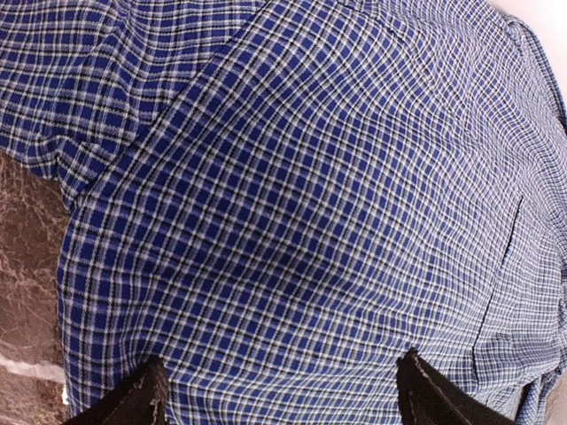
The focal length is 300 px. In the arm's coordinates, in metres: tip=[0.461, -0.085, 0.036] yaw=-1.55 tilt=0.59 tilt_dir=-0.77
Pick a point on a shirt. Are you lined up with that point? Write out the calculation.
Shirt: at (314, 189)
Where the gripper would land: (260, 350)
Gap right in the image ≈ 0.023 m
Gap up in the image ≈ 0.063 m
Image right, in the arm's axes = (cos(yaw), sin(yaw)) = (cos(-1.55), sin(-1.55)) = (0.021, -1.000)
Image up, in the arm's axes = (-sin(yaw), cos(yaw)) = (1.000, 0.021)
Move = gap right * image right + gap up * image up = 0.023 * (0.021, -1.000) + 0.063 * (1.000, 0.021) = (0.063, -0.022) m
New position = tip + move = (0.461, -0.085) + (0.063, -0.022) = (0.524, -0.107) m
Length of the move = sqrt(0.063^2 + (-0.022)^2) = 0.067 m
Lined up (within 0.02 m)? 0.067 >= 0.02, so no
